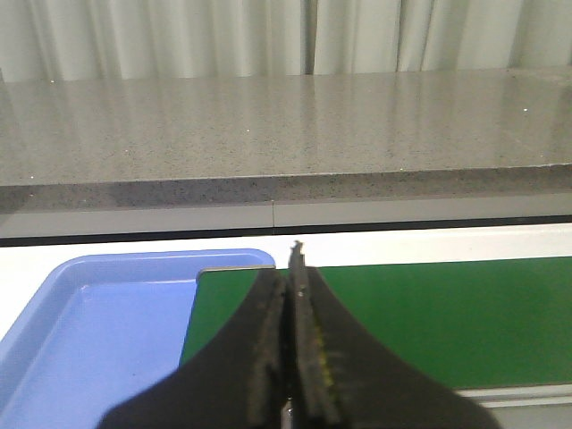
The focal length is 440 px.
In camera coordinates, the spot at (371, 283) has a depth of 42.6 cm.
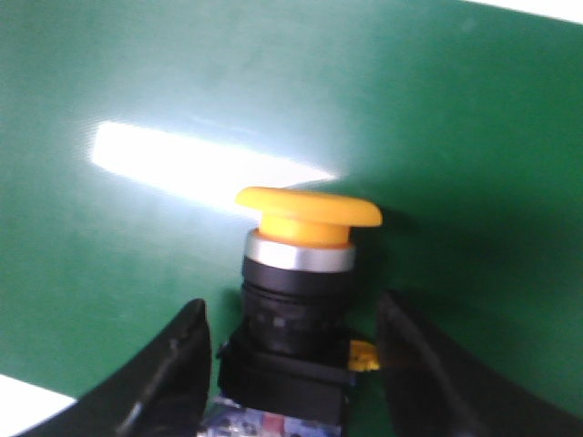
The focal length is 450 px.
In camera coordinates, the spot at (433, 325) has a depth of 9.4 cm.
